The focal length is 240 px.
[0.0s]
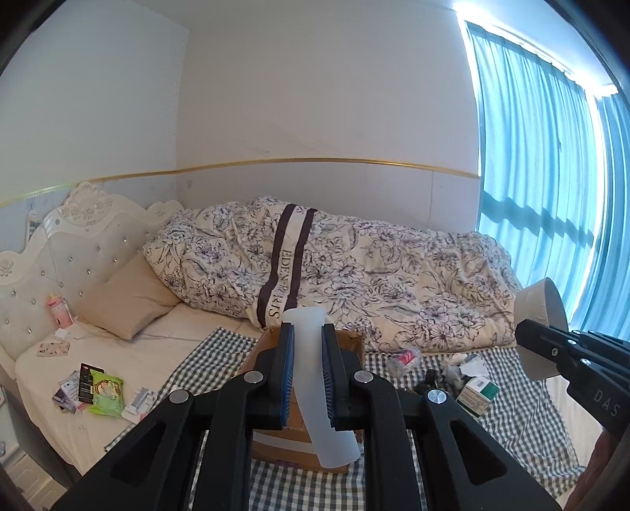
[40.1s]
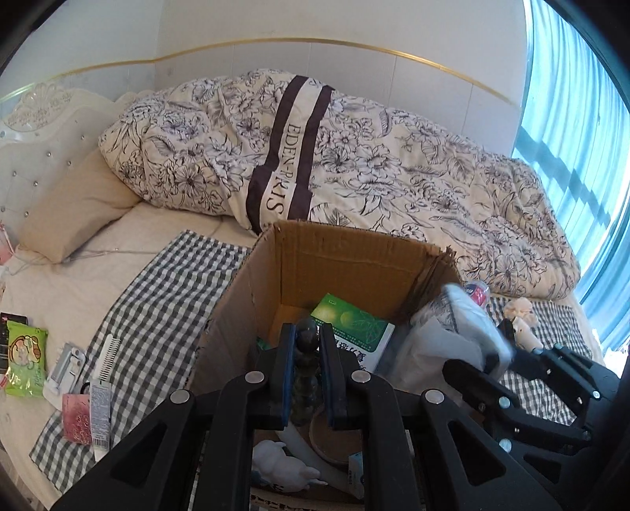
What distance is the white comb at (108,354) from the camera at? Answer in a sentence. From where the picture was taken, the white comb at (108,354) is about 0.249 m away.
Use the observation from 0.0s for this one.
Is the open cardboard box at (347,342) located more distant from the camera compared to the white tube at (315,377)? yes
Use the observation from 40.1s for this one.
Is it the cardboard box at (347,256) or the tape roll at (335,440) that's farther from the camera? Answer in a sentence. Comparing the cardboard box at (347,256) with the tape roll at (335,440), the object at greater depth is the cardboard box.
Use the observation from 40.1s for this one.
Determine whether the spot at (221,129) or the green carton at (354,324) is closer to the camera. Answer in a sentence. The spot at (221,129) and the green carton at (354,324) differ in depth, and the closer of them is the green carton at (354,324).
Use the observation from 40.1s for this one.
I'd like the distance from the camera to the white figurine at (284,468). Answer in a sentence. Relative to the camera, the white figurine at (284,468) sits at a depth of 0.161 m.
